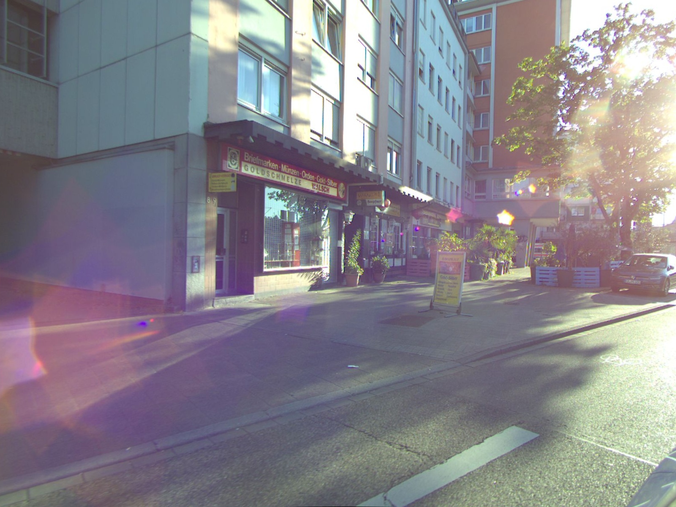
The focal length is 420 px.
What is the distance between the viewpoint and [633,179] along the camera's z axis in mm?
21284

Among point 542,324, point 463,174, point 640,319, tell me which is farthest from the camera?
point 463,174

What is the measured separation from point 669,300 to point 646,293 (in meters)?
1.70

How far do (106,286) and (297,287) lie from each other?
4.94 m

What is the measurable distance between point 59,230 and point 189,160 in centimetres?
507

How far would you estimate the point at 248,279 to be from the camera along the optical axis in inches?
426

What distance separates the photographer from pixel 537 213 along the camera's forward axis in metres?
34.3

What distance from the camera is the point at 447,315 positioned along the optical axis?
9087mm

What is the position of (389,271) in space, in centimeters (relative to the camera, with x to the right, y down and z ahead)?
(233, 78, 1907)

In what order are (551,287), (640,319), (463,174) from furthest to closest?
(463,174), (551,287), (640,319)

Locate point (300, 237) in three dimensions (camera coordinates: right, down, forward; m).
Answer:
(-1.14, -0.47, 12.62)

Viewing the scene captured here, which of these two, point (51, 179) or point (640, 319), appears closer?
point (640, 319)

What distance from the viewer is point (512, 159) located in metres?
35.4

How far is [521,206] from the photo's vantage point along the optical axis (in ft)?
114

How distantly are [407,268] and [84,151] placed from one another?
14.8 meters

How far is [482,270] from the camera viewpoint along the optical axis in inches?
763

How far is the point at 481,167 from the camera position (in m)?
36.6

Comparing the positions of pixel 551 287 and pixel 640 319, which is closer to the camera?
pixel 640 319

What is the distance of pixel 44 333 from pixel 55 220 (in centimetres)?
604

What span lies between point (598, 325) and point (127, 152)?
1079 centimetres

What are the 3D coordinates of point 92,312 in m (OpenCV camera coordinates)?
(-4.79, 1.12, 8.27)

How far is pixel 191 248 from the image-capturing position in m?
8.86
